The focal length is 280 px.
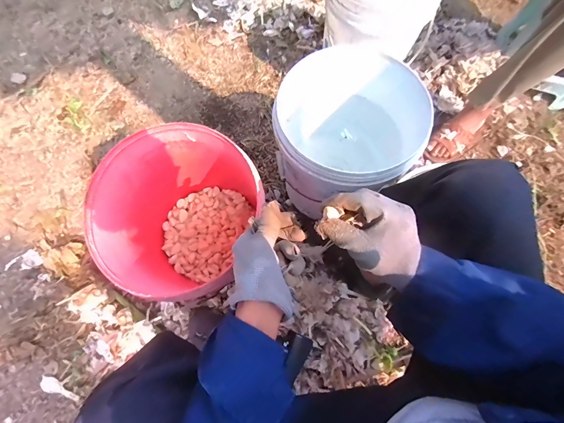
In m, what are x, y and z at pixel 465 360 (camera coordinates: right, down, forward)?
(0.206, 0.168, 0.311)

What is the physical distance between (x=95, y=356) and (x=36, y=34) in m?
1.17

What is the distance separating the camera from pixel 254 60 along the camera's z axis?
3.444 ft

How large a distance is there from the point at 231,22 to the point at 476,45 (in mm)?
920

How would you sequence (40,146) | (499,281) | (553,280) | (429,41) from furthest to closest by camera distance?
(429,41) → (40,146) → (553,280) → (499,281)

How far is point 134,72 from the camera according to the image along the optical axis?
1.00 meters

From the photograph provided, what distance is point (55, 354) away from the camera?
0.70 metres

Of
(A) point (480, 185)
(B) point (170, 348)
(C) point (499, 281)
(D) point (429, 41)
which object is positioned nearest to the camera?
(C) point (499, 281)

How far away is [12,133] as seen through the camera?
911 millimetres

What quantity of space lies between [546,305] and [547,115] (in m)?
1.13

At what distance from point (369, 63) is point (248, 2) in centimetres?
76.9

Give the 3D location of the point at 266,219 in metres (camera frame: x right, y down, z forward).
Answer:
(-0.019, 0.010, 0.347)

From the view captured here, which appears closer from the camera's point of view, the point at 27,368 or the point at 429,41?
the point at 27,368

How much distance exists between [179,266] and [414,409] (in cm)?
58.5

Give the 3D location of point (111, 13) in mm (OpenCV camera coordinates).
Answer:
(-668, -777, 1084)

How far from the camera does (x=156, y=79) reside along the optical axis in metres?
0.99

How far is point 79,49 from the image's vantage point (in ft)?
3.35

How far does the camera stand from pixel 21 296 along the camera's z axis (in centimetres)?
74.3

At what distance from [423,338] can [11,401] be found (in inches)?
37.47

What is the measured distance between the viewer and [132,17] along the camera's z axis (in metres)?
1.07

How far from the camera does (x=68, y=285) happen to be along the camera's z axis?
0.76 metres

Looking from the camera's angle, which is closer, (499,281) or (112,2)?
(499,281)
